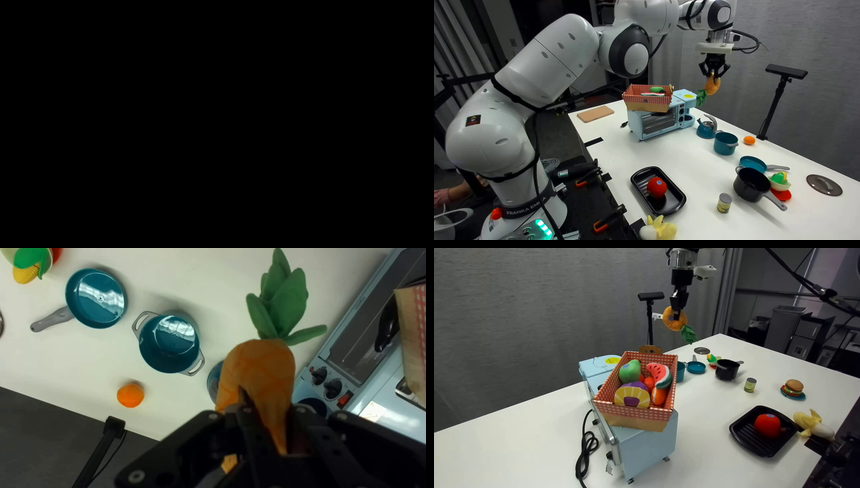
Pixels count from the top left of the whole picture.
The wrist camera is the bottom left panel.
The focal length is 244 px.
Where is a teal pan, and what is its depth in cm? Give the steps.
Location: (96, 298)
Opposite edges: (76, 272), (78, 320)
Size in the image = √((78 − 76)² + (320 − 272)²) = 48 px
True size ≈ 8.9 cm
Distance from the camera = focal length × true size / size in the image = 244 × 8.9 / 48 = 45.2 cm
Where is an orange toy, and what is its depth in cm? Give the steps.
Location: (130, 395)
Opposite edges: (118, 401), (143, 388)
Size in the image = √((143 − 118)² + (401 − 388)²) = 28 px
True size ≈ 6.1 cm
Distance from the camera = focal length × true size / size in the image = 244 × 6.1 / 28 = 53.2 cm
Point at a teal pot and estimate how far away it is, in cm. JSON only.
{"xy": [168, 345], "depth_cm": 52.9}
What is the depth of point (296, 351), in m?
0.539
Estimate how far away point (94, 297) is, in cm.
48.4
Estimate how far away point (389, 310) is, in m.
0.337
